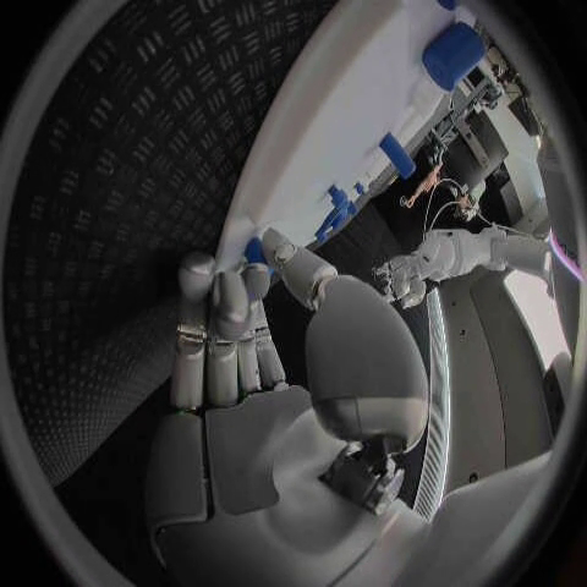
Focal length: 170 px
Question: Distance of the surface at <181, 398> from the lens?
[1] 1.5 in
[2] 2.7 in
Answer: 2

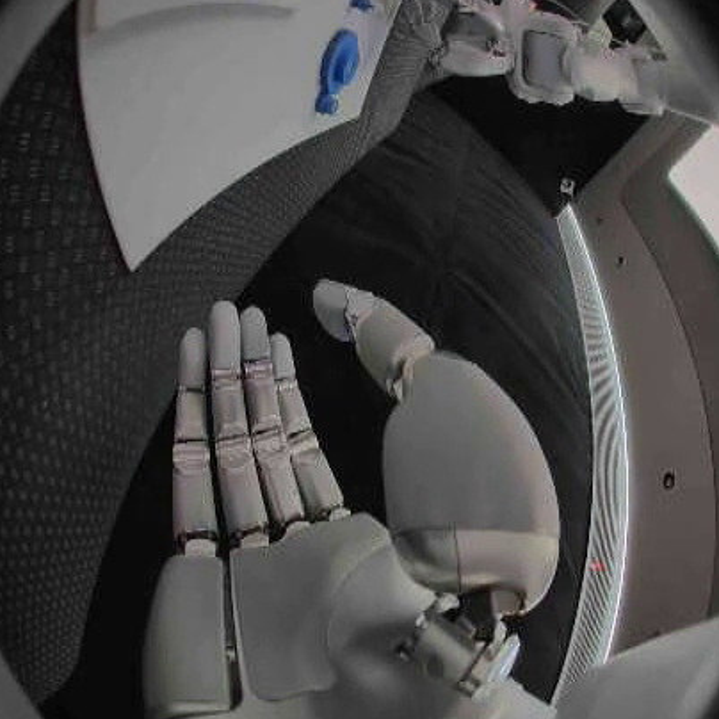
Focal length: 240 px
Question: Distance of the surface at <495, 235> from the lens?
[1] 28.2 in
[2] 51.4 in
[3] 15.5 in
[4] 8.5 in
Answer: 2

